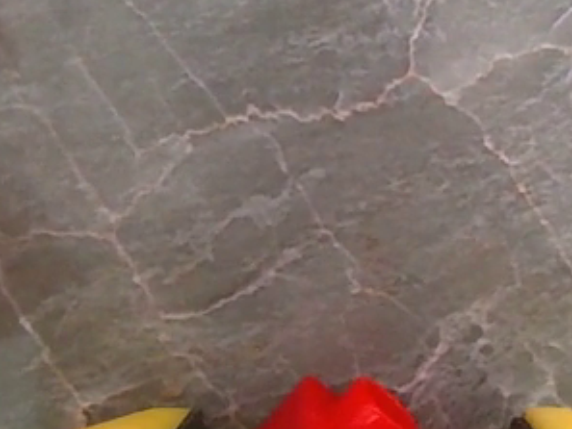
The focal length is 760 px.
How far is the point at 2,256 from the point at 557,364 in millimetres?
69

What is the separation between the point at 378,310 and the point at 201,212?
25mm

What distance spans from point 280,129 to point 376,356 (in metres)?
0.03

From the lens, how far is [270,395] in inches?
3.77

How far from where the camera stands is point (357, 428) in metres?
0.08

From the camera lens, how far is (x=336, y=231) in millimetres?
92

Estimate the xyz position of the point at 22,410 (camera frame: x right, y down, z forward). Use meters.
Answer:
(-0.032, 0.024, 0.097)

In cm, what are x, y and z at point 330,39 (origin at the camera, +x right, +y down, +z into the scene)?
(0.5, -2.1, 8.7)

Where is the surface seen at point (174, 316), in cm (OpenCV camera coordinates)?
(-1.3, 1.2, 9.4)

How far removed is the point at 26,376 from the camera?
0.314 ft

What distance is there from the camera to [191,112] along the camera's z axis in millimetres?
89

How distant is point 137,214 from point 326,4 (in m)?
0.03

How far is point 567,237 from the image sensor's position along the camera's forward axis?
9.1 centimetres

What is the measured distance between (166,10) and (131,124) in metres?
0.01

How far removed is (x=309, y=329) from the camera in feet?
0.31

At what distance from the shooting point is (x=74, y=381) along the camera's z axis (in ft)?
0.31

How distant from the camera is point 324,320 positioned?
0.09 m

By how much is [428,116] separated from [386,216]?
0.01 metres
